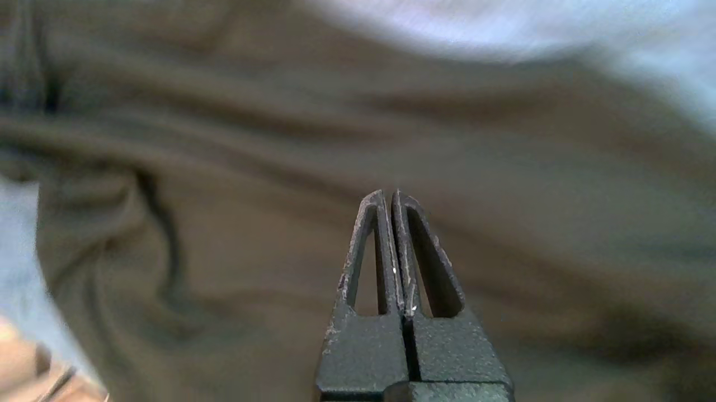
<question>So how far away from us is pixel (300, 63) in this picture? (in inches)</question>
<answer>~7.4 inches</answer>
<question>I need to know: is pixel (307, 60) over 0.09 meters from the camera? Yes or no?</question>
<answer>yes</answer>
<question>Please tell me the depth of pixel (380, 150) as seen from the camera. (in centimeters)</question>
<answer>~18.2 centimeters</answer>
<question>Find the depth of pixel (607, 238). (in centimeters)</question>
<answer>~15.3 centimeters</answer>
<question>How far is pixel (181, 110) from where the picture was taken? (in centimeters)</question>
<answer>~20.8 centimeters</answer>
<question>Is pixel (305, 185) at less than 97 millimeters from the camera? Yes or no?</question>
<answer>no</answer>
